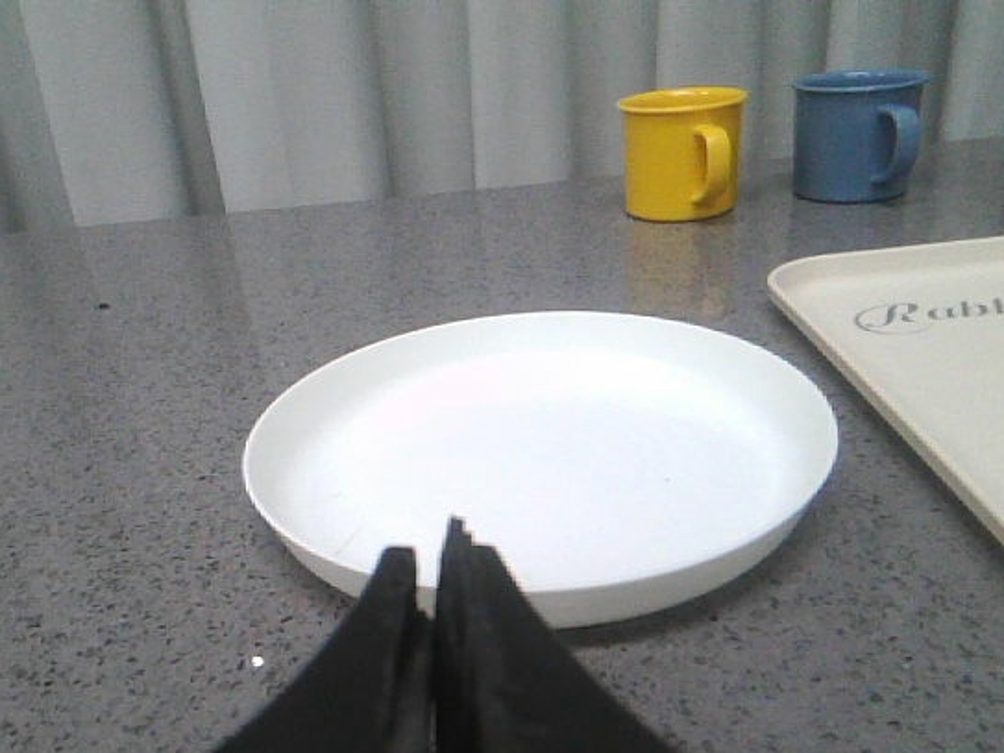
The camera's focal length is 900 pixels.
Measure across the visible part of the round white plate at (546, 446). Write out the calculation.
Actual size ≈ 16.6 cm
Edges: (243, 469), (831, 469)
Size in pixels = 831 − 243 = 588 px
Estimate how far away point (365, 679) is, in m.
0.080
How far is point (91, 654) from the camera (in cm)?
23.8
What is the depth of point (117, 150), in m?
0.681
